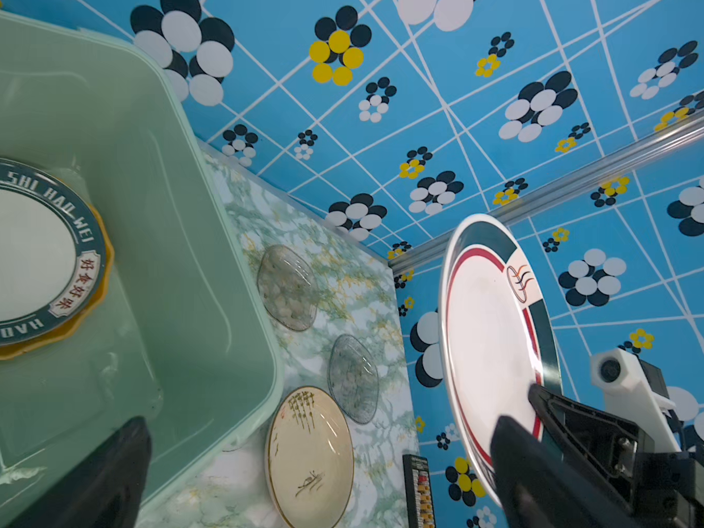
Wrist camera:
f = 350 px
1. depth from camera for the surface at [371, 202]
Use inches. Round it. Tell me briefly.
Seen from the camera, the surface at [371, 202] lies at a depth of 33 inches.
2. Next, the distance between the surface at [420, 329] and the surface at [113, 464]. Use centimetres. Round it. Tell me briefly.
Going straight from the surface at [420, 329] to the surface at [113, 464] covers 92 centimetres.
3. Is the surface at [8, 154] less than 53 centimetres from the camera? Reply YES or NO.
YES
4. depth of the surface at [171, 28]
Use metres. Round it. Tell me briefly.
Relative to the camera, the surface at [171, 28] sits at a depth of 0.47 metres.
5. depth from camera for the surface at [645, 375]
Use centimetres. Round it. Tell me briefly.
Looking through the camera, the surface at [645, 375] is about 33 centimetres away.
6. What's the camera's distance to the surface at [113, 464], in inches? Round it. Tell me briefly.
In this image, the depth of the surface at [113, 464] is roughly 3 inches.
